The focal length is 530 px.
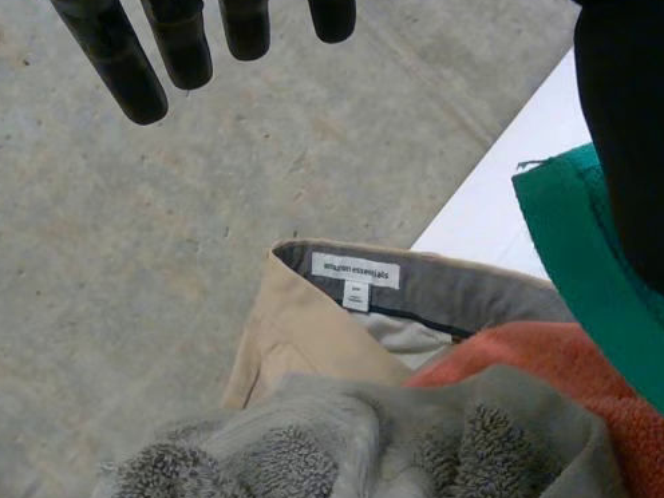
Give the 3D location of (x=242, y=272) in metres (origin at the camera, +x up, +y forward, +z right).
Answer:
(-0.022, 0.510, -0.085)

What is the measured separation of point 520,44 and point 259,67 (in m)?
0.279

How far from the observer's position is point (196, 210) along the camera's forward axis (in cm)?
49.6

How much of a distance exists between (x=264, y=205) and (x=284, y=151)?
0.181 feet

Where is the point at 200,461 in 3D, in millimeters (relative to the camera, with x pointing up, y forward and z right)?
(-71, 176, -44)

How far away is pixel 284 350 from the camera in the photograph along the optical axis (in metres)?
0.334

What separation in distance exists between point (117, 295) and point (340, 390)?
320mm

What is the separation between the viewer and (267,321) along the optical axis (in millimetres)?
355

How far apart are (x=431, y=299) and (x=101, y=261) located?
0.314m

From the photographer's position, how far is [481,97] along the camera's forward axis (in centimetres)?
54.7

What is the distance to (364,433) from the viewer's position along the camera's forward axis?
196mm

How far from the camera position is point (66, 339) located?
0.481m

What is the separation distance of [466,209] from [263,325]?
0.240 metres

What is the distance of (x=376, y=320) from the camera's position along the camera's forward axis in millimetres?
355

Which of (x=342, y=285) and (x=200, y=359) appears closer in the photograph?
(x=342, y=285)

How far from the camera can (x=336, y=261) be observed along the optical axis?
1.207ft

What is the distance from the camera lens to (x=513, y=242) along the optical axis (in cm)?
38.9

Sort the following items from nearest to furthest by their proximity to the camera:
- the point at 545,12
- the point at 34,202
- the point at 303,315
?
the point at 303,315, the point at 34,202, the point at 545,12

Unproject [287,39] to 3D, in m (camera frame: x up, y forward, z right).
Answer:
(0.200, 0.500, -0.043)

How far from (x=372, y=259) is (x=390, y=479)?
19.1 cm

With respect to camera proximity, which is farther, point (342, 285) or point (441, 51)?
point (441, 51)

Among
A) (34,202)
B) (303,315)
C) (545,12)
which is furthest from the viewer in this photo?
(545,12)
